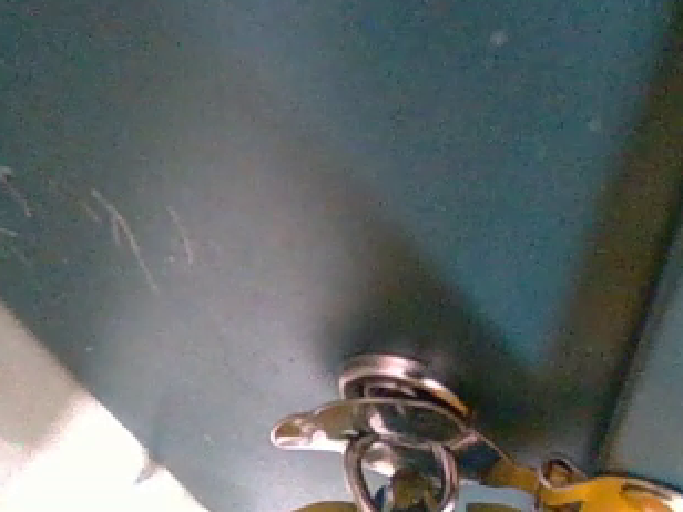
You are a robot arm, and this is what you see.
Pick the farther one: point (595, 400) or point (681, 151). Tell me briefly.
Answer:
I think point (595, 400).
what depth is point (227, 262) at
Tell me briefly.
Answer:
Maybe 2.7 inches.
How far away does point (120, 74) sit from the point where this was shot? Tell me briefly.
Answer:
About 2.1 inches.
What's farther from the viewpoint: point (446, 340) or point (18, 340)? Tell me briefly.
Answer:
That would be point (18, 340).
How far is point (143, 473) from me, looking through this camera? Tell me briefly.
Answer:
Depth: 5.1 inches.
